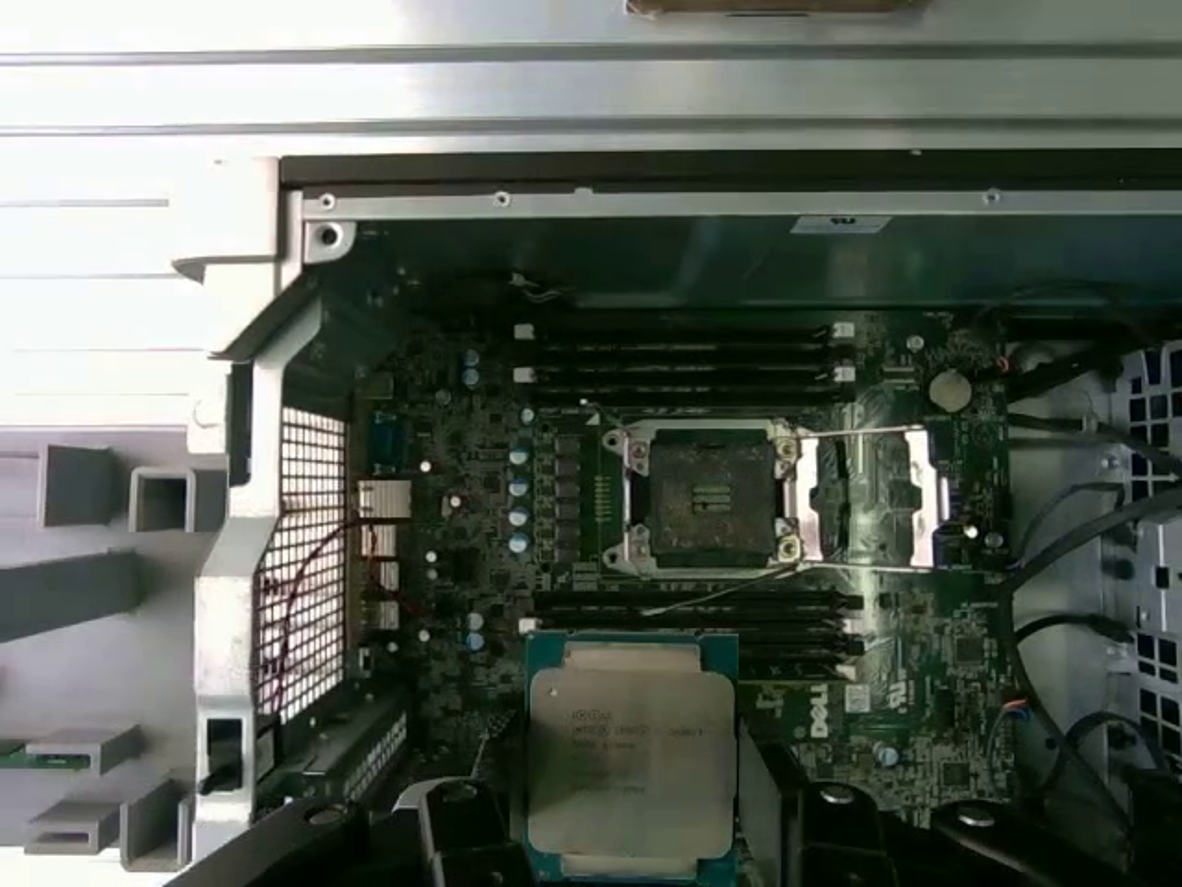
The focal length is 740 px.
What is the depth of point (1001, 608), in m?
0.336
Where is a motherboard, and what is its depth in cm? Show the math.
Pixel: (782, 481)
Edges: (359, 558), (1005, 568)
Size in the image = √((1005 − 359)² + (568 − 558)²) = 646 px
Actual size ≈ 30.1 cm
Depth = focal length × actual size / size in the image = 740 × 30.1 / 646 = 34.5 cm
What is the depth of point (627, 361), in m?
0.351
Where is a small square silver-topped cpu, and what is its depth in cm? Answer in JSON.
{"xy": [630, 747], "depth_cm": 15.1}
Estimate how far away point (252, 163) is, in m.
0.206
